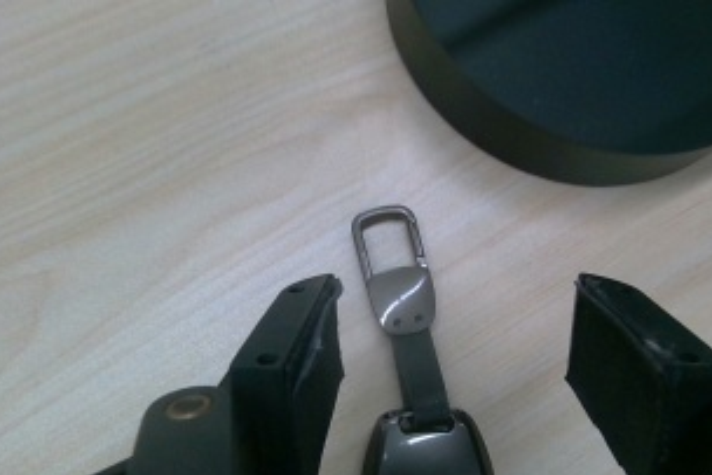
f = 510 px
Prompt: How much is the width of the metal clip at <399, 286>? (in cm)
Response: 2.1 cm

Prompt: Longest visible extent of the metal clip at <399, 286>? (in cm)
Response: 4.3 cm

